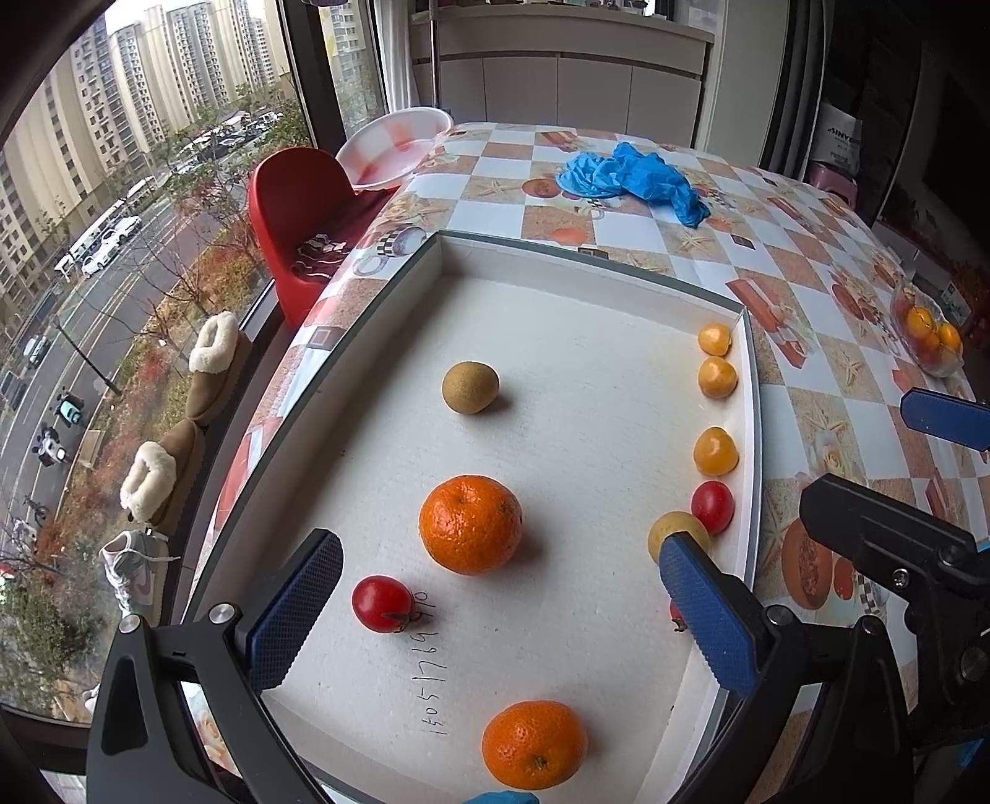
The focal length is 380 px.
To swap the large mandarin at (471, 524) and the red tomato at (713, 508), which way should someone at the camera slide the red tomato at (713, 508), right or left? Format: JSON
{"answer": "left"}
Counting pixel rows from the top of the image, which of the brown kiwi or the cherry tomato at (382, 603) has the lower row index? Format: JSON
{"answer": "the brown kiwi"}
